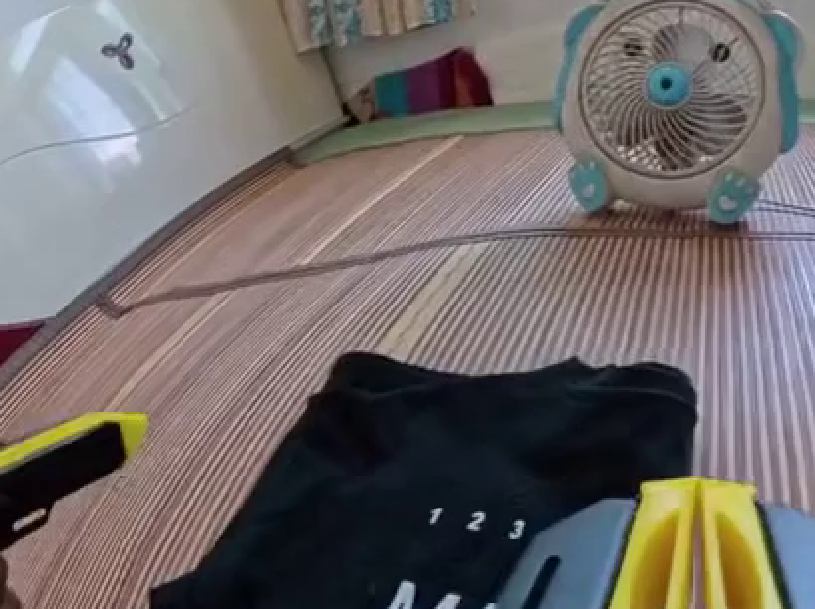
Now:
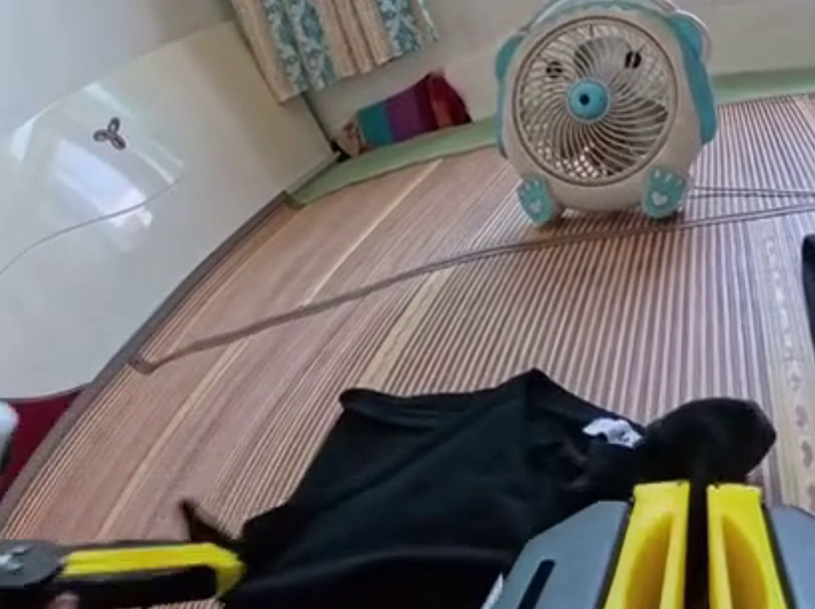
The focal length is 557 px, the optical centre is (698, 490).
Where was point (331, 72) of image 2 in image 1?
[357, 29]
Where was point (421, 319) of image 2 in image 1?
[449, 294]
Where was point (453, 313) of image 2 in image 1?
[481, 291]
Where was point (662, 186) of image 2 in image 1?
[732, 190]
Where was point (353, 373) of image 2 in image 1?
[366, 342]
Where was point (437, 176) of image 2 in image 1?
[458, 152]
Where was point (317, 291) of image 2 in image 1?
[318, 251]
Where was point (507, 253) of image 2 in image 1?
[550, 237]
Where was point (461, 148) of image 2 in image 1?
[485, 128]
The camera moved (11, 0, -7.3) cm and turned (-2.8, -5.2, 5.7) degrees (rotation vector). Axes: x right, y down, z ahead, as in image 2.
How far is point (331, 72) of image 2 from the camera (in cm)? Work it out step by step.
In image 1: (357, 29)
Lens distortion: too large to triangulate
Depth by eye ≈ 119.1 cm
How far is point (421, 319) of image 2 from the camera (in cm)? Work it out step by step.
In image 1: (449, 294)
Lens distortion: too large to triangulate
Depth by eye ≈ 64.5 cm
